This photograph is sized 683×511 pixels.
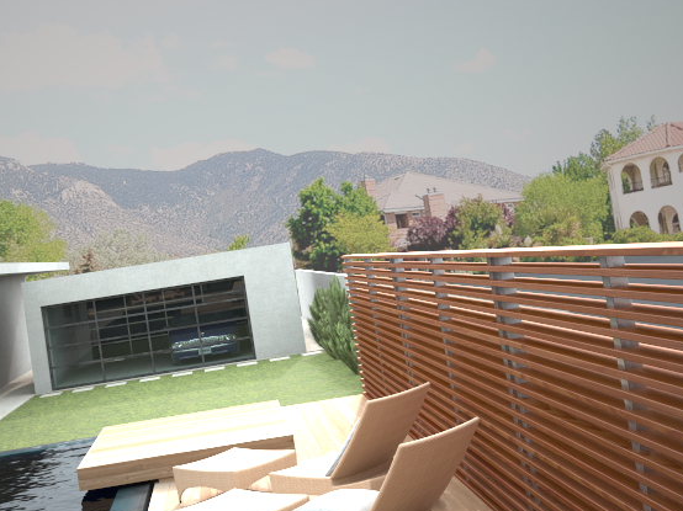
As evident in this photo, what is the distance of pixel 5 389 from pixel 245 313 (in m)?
7.20

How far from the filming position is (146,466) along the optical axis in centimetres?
1004

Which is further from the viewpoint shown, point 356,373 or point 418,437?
point 356,373

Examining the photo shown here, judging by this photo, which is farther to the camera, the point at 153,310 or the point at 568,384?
the point at 153,310

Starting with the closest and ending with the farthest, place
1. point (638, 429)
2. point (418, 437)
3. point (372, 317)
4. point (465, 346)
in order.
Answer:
point (638, 429) < point (465, 346) < point (418, 437) < point (372, 317)

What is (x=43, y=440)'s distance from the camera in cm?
1832

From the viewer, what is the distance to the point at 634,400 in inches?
181

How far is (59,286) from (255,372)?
19.4ft

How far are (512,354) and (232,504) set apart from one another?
234 centimetres

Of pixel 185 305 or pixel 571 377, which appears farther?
pixel 185 305

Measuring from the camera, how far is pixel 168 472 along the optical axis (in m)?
10.1

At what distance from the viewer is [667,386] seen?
13.9ft

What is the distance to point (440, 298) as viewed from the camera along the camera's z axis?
8.28m

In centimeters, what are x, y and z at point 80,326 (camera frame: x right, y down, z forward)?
(-653, 179, 2706)

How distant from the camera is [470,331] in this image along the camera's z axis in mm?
7346

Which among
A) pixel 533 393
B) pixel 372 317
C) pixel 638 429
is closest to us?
pixel 638 429

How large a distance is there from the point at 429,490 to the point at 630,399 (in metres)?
2.03

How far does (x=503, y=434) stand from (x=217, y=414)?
19.1 ft

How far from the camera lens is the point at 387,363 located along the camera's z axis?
11321 mm

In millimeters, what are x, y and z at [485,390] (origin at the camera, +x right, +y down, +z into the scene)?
(950, 898, 7516)

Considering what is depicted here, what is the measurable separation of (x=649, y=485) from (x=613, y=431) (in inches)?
13.9

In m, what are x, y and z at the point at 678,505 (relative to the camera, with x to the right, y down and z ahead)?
(1.31, 0.97, 4.51)

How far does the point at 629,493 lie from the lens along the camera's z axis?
16.0 feet
